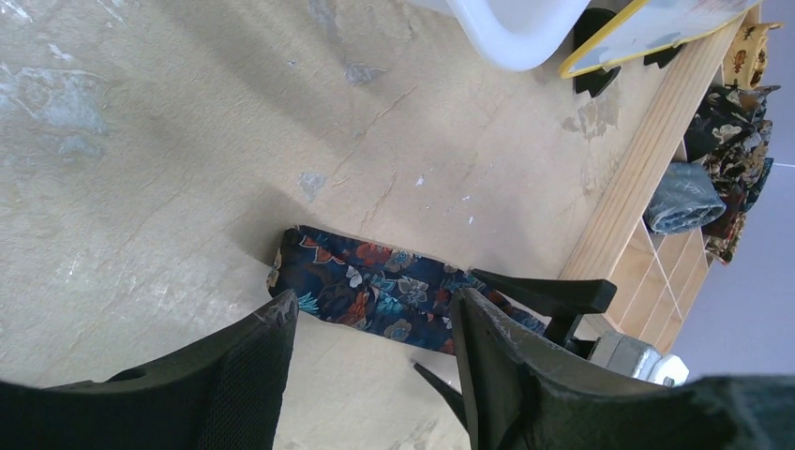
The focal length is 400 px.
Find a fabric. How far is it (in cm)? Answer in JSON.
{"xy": [368, 286], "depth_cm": 27.2}
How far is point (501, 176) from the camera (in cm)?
34.6
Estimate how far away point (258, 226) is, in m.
0.220
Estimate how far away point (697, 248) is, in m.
0.660
